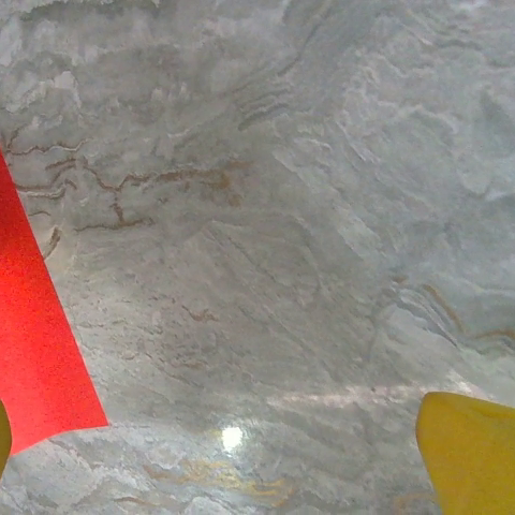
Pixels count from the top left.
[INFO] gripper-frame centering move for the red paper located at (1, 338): 12 centimeters left; 7 centimeters down
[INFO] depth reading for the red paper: 24 centimeters
